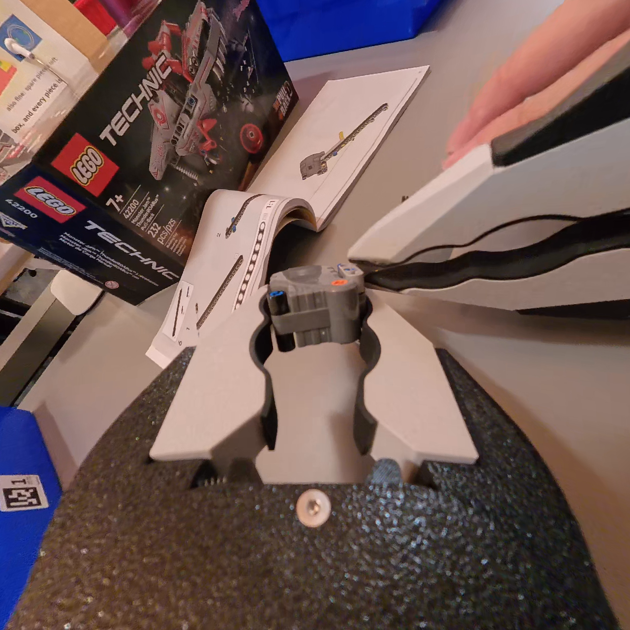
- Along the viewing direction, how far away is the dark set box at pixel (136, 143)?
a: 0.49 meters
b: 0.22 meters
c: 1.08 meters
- b
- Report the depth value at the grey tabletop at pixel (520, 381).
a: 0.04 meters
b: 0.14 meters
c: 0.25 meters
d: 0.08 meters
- b
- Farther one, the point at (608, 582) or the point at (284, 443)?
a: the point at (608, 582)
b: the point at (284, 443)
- b
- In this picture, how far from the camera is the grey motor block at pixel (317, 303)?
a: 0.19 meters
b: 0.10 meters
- b
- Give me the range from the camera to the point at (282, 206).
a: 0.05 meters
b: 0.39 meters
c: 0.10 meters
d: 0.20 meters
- d
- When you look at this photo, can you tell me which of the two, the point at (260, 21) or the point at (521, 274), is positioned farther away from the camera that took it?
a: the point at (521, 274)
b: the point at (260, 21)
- b
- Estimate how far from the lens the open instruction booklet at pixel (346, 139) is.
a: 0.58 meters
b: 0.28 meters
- b
